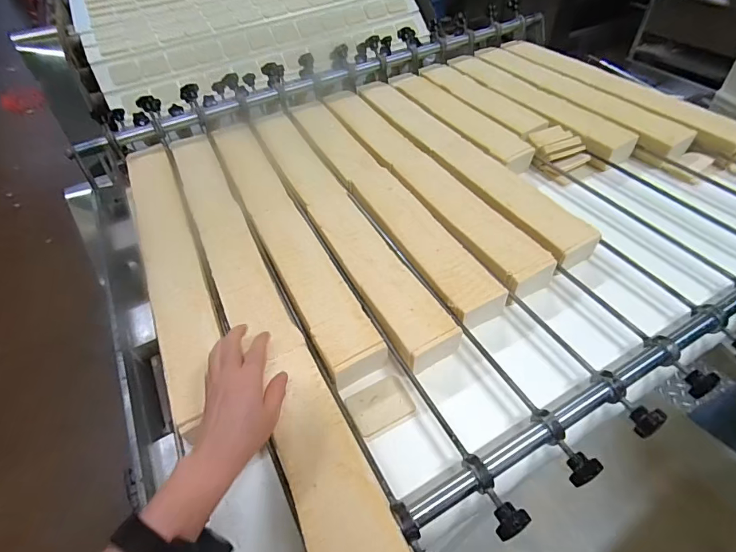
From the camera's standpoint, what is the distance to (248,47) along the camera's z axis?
4.384 ft

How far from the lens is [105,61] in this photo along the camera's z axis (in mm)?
1190

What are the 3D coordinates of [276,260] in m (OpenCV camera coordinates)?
(-0.138, -0.023, 0.623)

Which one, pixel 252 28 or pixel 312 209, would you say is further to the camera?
pixel 252 28

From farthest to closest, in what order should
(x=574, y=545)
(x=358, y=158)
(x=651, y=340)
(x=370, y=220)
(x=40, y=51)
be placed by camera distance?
(x=40, y=51) → (x=574, y=545) → (x=358, y=158) → (x=370, y=220) → (x=651, y=340)

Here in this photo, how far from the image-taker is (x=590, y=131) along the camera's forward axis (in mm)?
867

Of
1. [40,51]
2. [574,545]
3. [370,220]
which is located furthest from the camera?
[40,51]

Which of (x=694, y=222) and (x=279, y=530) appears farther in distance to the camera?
(x=694, y=222)

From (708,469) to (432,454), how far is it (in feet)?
2.39

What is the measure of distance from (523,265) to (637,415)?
23.0 cm

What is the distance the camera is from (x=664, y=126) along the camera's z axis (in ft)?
2.67

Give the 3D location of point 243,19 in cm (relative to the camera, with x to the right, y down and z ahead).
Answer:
(-40.6, -84.0, 133.8)

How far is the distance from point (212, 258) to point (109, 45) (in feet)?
3.37

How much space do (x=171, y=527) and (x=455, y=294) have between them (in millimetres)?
408

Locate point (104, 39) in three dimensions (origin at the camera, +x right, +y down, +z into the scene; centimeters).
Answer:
(-79.4, -71.2, 123.3)

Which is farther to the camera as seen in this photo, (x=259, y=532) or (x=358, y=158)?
(x=358, y=158)

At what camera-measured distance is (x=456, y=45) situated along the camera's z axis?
1.06 metres

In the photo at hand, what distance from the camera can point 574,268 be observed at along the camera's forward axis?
2.141 ft

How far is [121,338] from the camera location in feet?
1.98

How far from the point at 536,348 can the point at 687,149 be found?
0.61m

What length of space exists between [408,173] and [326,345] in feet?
1.29

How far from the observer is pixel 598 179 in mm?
809

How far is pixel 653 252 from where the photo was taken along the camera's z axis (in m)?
0.69
